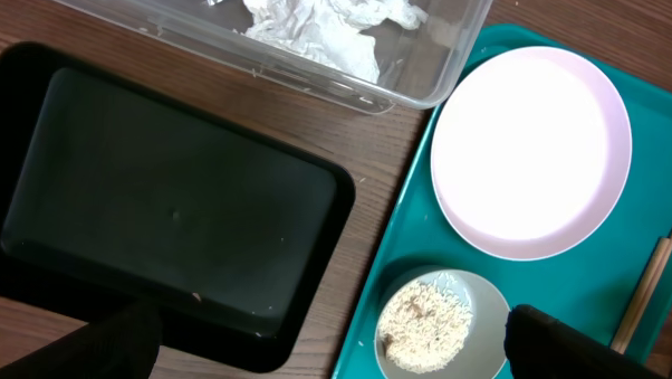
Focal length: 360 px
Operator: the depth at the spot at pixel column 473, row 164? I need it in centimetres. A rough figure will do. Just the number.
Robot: 33
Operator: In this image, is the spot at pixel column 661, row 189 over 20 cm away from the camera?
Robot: Yes
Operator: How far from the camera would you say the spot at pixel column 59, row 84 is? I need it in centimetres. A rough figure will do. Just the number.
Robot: 29
